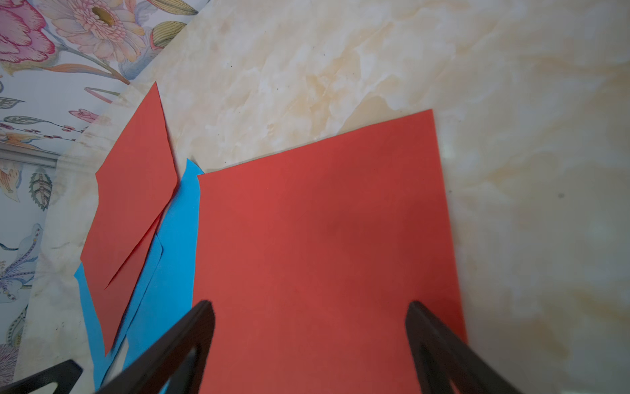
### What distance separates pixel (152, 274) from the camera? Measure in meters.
0.229 meters

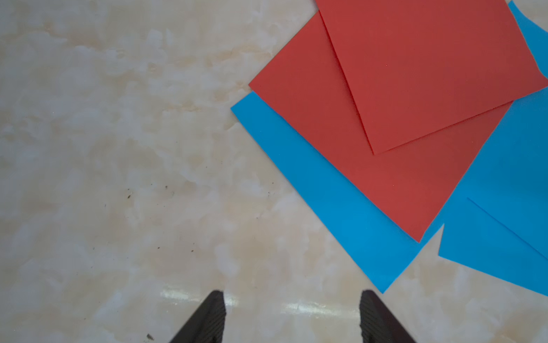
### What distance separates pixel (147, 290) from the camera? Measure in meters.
0.187 meters

